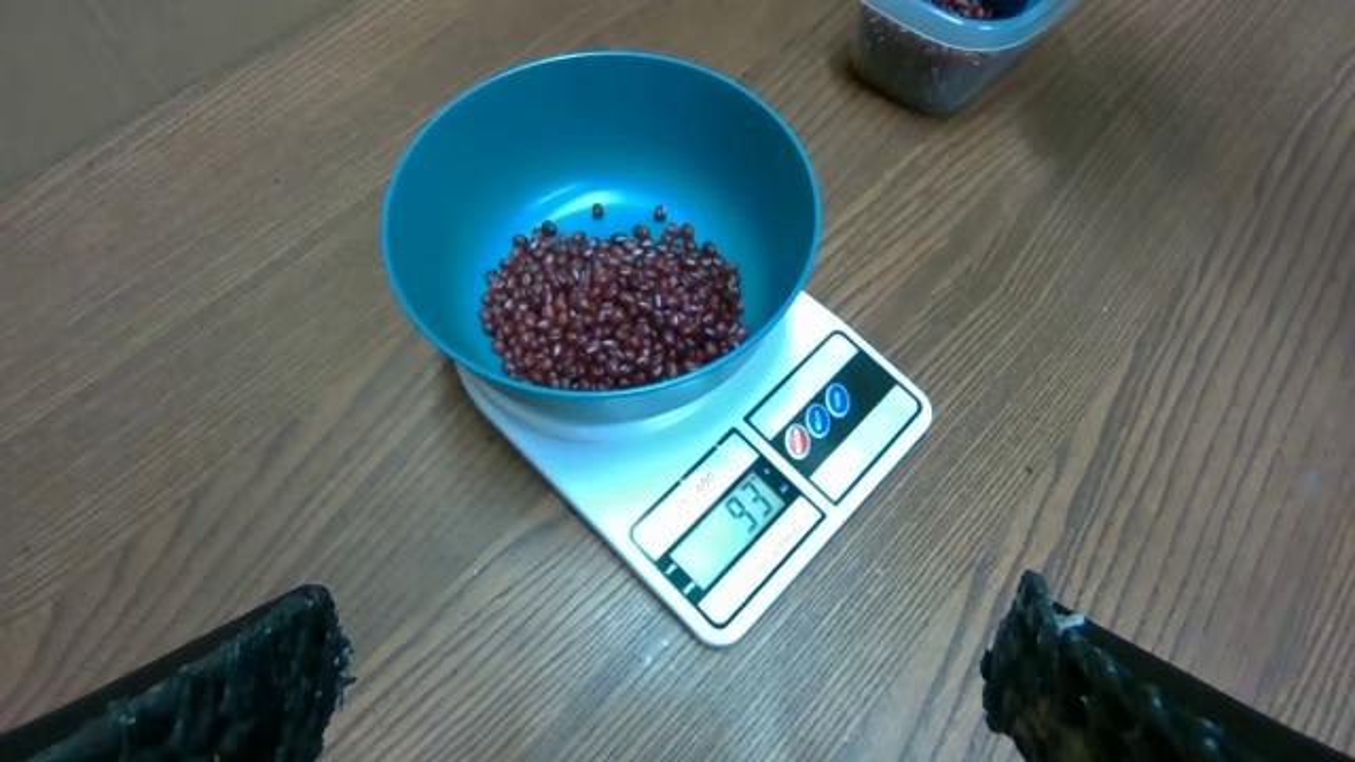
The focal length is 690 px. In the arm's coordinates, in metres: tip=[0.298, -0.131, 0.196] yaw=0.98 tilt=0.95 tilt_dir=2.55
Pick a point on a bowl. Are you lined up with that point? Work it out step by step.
Bowl: pixel (623, 130)
Spot straight below the gripper: (679, 707)
Offset right in the image ≈ -0.028 m
Offset up in the image ≈ 0.244 m
Image right, in the arm's axes = (cos(yaw), sin(yaw)) = (cos(0.98), sin(0.98)) = (0.557, 0.830)
Image up, in the arm's axes = (-sin(yaw), cos(yaw)) = (-0.830, 0.557)
Move = offset right × image right + offset up × image up = -0.028 × (0.557, 0.830) + 0.244 × (-0.830, 0.557) = (-0.218, 0.113) m
Target = tip + move = (0.298, -0.131) + (-0.218, 0.113) = (0.080, -0.018) m
Distance to move = √((-0.218)² + 0.113²) = 0.246 m
Lined up (within 0.02 m)? 0.246 ≥ 0.02, so no
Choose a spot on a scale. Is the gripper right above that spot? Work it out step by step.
Scale: pixel (716, 487)
Spot straight below the gripper: (679, 707)
Offset right in the image ≈ 0.015 m
Offset up in the image ≈ 0.086 m
Image right, in the arm's axes = (cos(yaw), sin(yaw)) = (cos(0.98), sin(0.98)) = (0.557, 0.830)
Image up, in the arm's axes = (-sin(yaw), cos(yaw)) = (-0.830, 0.557)
Move = offset right × image right + offset up × image up = 0.015 × (0.557, 0.830) + 0.086 × (-0.830, 0.557) = (-0.063, 0.060) m
Target = tip + move = (0.298, -0.131) + (-0.063, 0.060) = (0.235, -0.071) m
Distance to move = √((-0.063)² + 0.060²) = 0.087 m
Lined up (within 0.02 m)? 0.087 ≥ 0.02, so no
